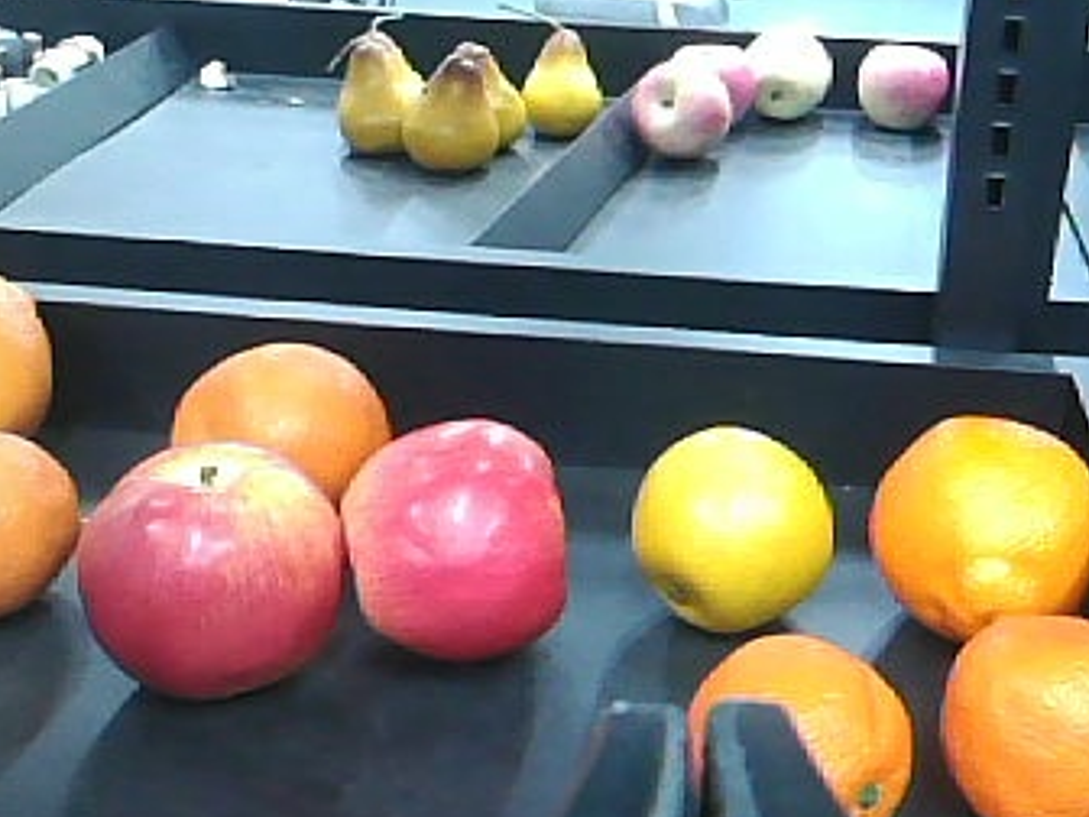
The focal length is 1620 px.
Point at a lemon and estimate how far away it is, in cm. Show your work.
Pixel: (734, 530)
Opposite edges: (671, 445), (792, 606)
Size in pixels = sqrt((792 - 671)**2 + (606 - 445)**2) = 201 px
Real size ~ 8.2 cm
Distance from the camera = focal length * real size / size in pixels = 1620 * 8.2 / 201 = 66.1 cm
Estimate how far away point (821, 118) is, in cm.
149.5
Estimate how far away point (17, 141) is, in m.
1.217
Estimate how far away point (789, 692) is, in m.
0.514
